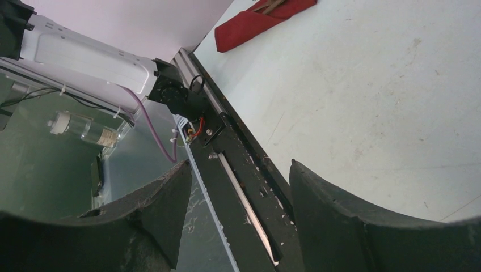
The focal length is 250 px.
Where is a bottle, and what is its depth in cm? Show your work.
Position in the image: (67, 123)
Edge pixels: (81, 139), (86, 118)
Apparent size = √((86 − 81)² + (139 − 118)²) = 22 px
Real size ≈ 7.1 cm
Distance = focal length × real size ÷ apparent size = 250 × 7.1 ÷ 22 = 80.7 cm
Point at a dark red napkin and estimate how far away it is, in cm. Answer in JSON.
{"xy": [249, 24], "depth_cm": 55.7}
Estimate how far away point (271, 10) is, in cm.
52.5
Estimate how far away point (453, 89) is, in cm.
28.5
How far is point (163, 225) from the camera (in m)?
0.095
